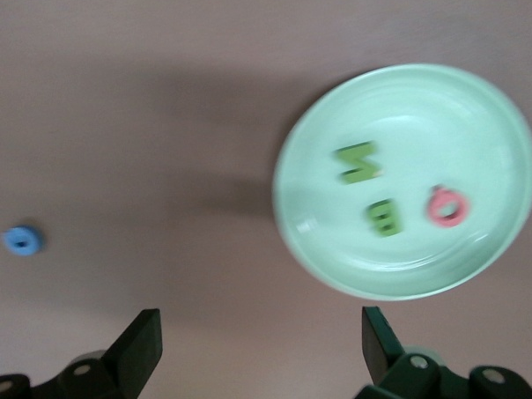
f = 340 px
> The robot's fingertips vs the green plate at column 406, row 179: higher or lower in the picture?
lower
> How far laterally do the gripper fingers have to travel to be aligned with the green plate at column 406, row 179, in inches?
right by 4.5 inches
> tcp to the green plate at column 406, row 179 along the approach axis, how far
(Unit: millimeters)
127 millimeters
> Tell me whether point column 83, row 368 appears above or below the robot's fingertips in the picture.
below
